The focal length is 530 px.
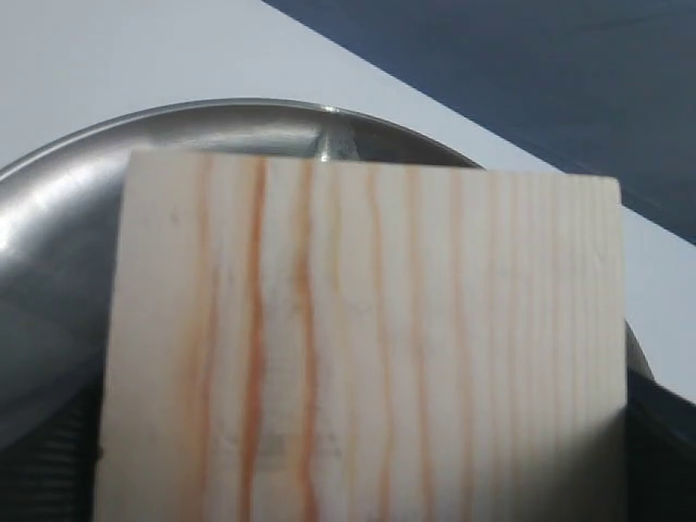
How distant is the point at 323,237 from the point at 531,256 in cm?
3.0

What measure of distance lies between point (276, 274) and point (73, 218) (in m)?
0.15

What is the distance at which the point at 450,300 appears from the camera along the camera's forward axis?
0.244 feet

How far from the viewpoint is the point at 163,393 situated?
0.225ft

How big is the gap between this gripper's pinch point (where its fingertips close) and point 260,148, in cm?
13.0

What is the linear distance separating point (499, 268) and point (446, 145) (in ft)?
0.62

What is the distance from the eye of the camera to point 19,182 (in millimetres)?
193

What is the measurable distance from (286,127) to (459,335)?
0.556 feet

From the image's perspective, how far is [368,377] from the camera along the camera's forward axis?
2.79 inches

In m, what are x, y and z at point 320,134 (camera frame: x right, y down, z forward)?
(-0.012, -0.045, 0.227)

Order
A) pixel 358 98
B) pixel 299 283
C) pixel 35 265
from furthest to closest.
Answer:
1. pixel 358 98
2. pixel 35 265
3. pixel 299 283

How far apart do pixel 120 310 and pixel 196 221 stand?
15 millimetres

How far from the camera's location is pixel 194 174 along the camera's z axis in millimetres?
73

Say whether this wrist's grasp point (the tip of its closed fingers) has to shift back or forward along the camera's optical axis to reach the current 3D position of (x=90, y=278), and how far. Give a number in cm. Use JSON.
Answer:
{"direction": "forward", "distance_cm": 6.8}

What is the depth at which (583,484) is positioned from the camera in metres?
0.07

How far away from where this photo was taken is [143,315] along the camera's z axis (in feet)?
0.23

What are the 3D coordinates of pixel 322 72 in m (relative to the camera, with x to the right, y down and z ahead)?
(-0.013, -0.084, 0.270)

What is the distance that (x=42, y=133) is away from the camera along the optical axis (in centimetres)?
22.3

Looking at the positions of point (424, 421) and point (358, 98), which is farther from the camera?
point (358, 98)

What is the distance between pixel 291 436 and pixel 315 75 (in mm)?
227

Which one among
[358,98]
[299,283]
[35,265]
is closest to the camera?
[299,283]

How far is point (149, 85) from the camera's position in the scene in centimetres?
24.6

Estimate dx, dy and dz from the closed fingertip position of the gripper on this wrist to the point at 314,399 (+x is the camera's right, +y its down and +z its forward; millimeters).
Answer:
(-6, -13, -51)

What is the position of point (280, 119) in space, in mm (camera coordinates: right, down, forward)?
(-29, -51, 229)

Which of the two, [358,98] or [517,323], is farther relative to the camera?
[358,98]

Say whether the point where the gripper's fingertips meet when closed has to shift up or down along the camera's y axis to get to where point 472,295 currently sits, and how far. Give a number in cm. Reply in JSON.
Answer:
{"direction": "up", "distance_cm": 2.6}

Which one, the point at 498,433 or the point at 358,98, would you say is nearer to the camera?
the point at 498,433
